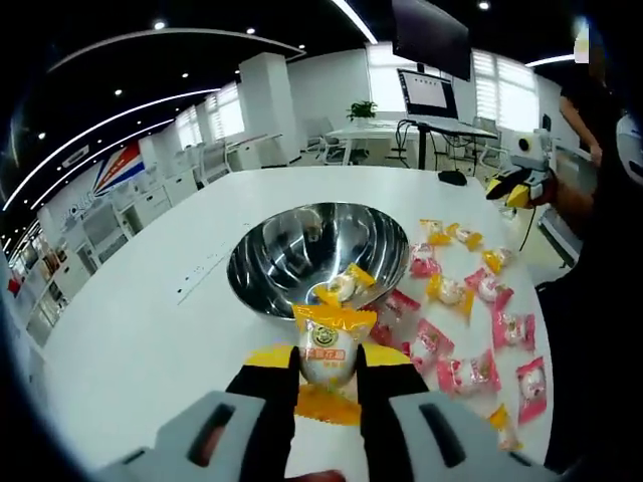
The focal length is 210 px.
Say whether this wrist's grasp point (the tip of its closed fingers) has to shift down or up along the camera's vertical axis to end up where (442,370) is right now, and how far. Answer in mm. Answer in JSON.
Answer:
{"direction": "down", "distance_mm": 76}

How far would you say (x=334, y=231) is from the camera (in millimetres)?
295

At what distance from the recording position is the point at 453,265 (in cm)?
29.0

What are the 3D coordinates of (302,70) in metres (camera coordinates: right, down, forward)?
(-0.595, -4.057, 3.686)

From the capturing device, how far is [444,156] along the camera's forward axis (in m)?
3.72

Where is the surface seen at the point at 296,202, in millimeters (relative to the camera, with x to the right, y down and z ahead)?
(-83, -112, 550)

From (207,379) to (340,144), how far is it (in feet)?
8.51

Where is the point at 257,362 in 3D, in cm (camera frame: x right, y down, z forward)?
(-3.4, 5.6, 8.6)

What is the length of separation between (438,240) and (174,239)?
653 millimetres

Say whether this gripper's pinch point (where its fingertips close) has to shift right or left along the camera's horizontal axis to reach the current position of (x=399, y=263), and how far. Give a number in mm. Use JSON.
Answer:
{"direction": "right", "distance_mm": 74}

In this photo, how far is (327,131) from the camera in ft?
8.61

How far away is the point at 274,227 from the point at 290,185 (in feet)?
1.45

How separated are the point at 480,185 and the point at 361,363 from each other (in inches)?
27.89

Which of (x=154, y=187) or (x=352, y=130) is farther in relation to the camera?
(x=352, y=130)

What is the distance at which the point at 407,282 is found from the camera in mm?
280

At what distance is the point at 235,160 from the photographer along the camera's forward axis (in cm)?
249.5

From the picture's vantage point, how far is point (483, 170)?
264.1 cm

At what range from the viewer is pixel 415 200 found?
482 mm

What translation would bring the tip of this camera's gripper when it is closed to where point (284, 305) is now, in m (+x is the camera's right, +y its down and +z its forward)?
(-0.048, 0.021, 0.113)

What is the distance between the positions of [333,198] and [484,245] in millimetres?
379

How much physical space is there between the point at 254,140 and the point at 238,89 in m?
2.46

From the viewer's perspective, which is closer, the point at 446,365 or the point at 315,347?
the point at 315,347

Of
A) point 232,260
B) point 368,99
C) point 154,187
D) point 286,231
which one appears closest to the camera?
point 232,260

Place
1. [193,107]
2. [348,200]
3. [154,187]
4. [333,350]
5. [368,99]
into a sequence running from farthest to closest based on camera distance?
[193,107] → [368,99] → [154,187] → [348,200] → [333,350]

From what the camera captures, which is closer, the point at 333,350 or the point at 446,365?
the point at 333,350

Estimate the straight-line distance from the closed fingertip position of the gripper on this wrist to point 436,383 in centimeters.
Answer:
14.6

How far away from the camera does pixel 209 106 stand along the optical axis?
4.20 metres
